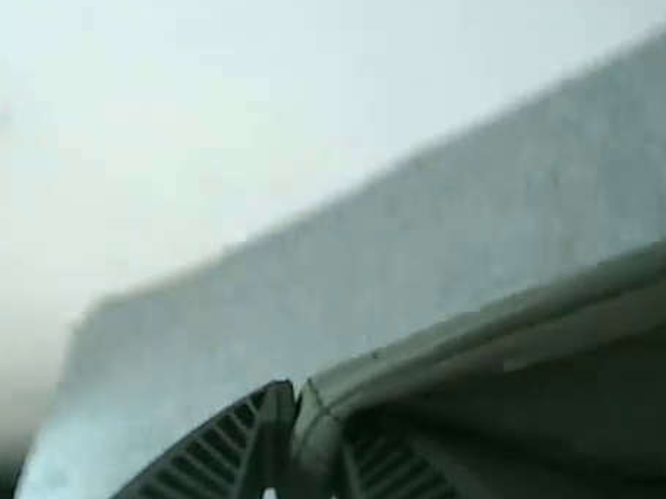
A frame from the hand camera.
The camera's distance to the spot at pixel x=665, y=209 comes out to 0.358 m.
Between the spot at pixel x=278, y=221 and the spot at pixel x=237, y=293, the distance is 0.077 m.
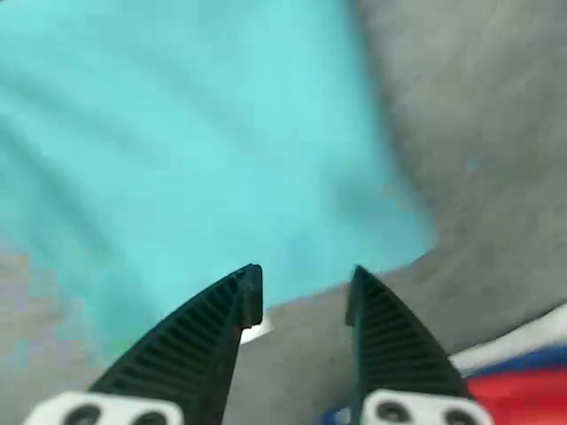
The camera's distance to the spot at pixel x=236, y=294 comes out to 0.117 m.
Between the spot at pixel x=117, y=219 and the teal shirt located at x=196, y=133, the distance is 0.057 m.
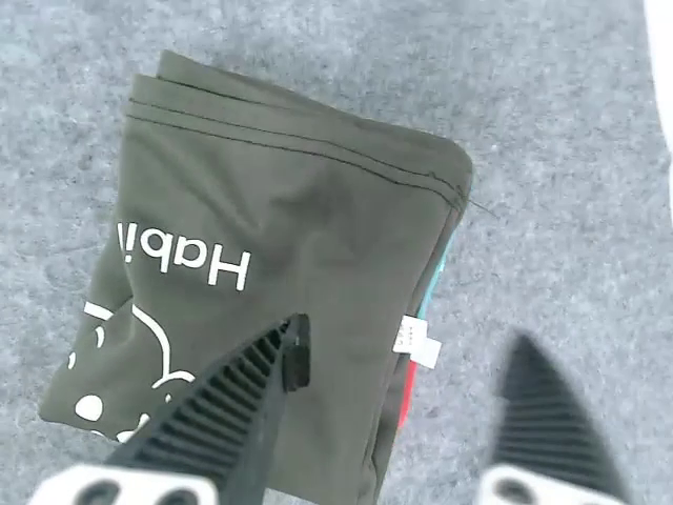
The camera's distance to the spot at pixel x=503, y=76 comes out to 0.334 m.
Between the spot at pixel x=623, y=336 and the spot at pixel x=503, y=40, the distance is 0.237 m.
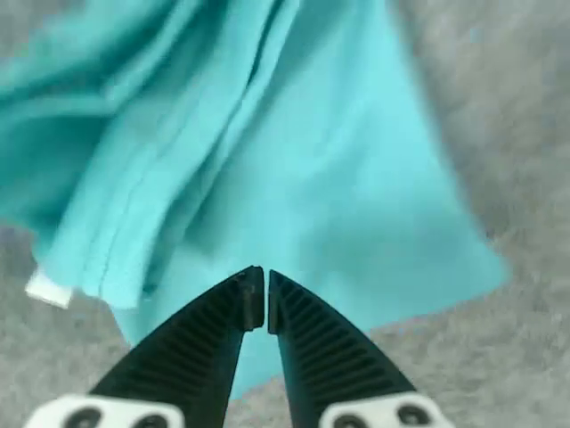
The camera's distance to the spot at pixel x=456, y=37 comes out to 0.146 m.
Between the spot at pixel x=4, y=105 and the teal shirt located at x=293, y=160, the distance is 0.107 m.
